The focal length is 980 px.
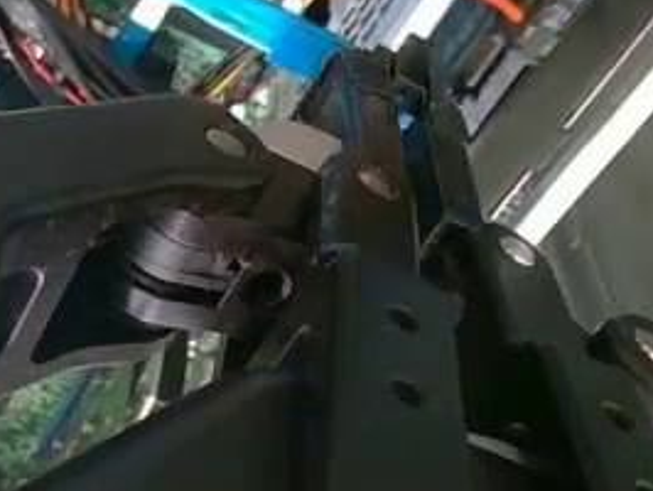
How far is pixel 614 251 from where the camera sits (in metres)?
0.262

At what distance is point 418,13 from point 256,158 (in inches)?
2.42

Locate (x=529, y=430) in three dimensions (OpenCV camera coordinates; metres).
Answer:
(0.020, 0.018, 0.098)

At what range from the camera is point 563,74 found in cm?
16.5

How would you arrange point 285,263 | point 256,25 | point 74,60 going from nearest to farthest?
point 285,263 → point 256,25 → point 74,60

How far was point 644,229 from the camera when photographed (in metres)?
0.254

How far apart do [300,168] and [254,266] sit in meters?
0.016

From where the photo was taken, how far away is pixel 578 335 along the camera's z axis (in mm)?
115

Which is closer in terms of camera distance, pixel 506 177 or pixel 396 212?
pixel 396 212

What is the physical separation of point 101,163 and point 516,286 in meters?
0.052

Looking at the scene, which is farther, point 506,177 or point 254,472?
point 506,177

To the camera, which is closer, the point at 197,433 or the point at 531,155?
the point at 197,433

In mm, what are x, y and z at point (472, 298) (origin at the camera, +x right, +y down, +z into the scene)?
(18, 6, 119)

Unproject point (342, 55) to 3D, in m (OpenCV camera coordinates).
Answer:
(0.002, -0.029, 0.149)

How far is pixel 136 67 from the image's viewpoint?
0.266 m

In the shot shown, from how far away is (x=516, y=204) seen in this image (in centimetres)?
18.0

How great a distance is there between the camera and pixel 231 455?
7.7 centimetres

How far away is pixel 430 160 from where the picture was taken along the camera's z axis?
140 mm

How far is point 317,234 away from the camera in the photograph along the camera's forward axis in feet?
0.353

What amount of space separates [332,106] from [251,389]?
0.213ft

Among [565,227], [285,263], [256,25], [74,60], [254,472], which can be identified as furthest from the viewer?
[565,227]

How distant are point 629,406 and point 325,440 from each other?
0.121ft
